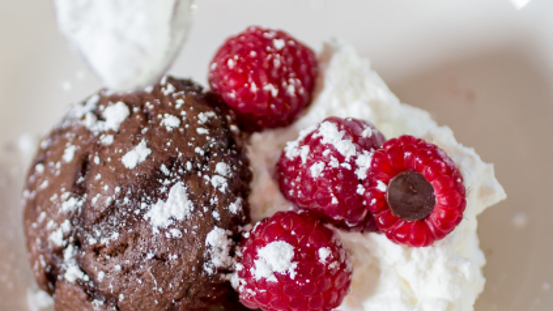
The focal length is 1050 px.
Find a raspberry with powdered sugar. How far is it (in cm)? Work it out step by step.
Pixel: (292, 267)
Edge pixels: (238, 269), (349, 263)
Size in pixels = √((349 − 238)² + (269 − 263)²) = 111 px
True size ≈ 2.3 cm
Depth = focal length × true size / size in pixels = 1050 × 2.3 / 111 = 21.8 cm
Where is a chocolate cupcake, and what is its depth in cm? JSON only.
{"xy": [139, 209], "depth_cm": 22.7}
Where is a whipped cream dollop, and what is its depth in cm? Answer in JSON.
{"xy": [378, 263], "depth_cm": 22.7}
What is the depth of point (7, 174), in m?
0.26
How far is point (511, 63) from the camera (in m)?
0.26
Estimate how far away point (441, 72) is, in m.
0.26
